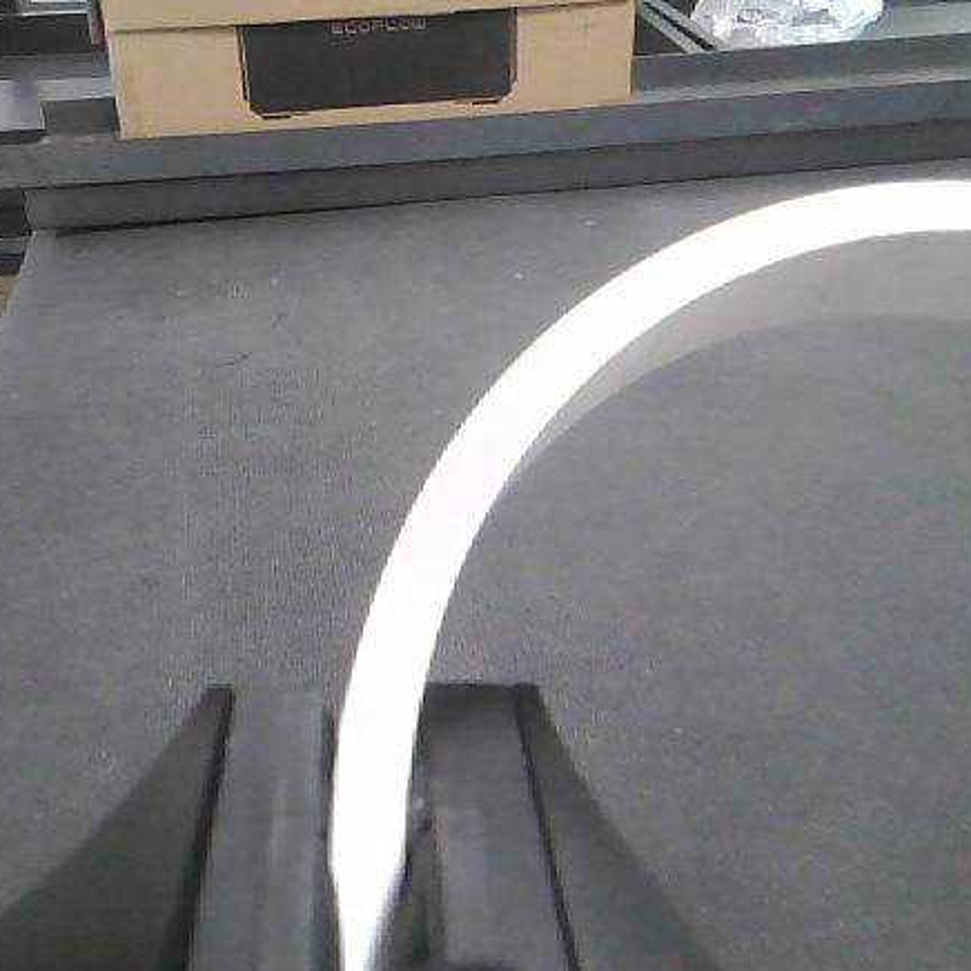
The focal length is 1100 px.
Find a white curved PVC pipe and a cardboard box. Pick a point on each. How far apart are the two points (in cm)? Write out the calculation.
White curved PVC pipe: at (622, 332), depth ≈ 12.1 cm
Cardboard box: at (201, 81), depth ≈ 94.6 cm
Gap in the image plane ≈ 33.9 cm
Depth gap = 94.6 − 12.1 = 82.5 cm
Distance = √(gap in the image plane² + depth gap²) = √(33.9² + 82.5²) = 89.2 cm
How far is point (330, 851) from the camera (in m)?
0.087
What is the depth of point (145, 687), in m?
0.500
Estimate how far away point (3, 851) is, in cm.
42.0
